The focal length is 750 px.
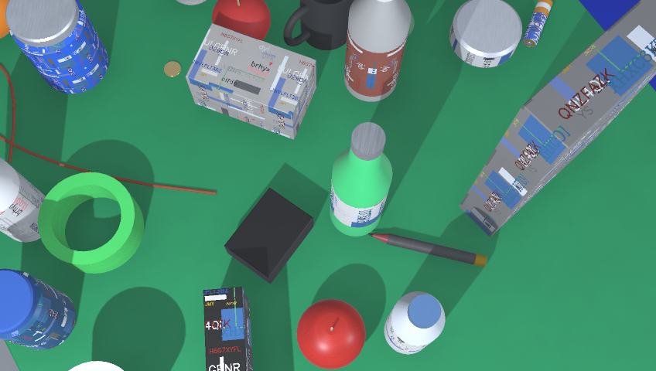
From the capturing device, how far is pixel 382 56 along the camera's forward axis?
0.81 meters

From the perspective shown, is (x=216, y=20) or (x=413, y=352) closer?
(x=413, y=352)

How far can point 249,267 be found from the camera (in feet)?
2.78

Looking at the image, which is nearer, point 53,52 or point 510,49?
point 53,52

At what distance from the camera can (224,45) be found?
2.825 ft

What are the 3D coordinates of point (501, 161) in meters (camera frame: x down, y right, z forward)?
(-0.022, 0.164, 0.712)

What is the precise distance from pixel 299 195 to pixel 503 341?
0.929ft

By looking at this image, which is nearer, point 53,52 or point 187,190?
point 53,52

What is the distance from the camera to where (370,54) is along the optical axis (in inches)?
31.94

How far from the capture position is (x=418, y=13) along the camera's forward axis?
0.96m

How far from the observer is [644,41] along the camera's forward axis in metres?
0.63

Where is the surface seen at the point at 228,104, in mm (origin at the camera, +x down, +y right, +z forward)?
(-94, -116, 880)

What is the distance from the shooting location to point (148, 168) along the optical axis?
89.2 centimetres

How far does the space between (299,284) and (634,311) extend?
378 millimetres

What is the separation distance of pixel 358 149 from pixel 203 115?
318mm

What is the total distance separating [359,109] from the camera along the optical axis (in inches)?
36.24

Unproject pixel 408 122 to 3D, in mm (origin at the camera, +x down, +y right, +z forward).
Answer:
(-77, 98, 916)

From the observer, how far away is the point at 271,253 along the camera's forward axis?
0.82 meters

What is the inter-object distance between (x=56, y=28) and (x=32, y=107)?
149mm

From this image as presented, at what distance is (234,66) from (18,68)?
287mm

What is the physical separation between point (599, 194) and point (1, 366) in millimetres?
1039
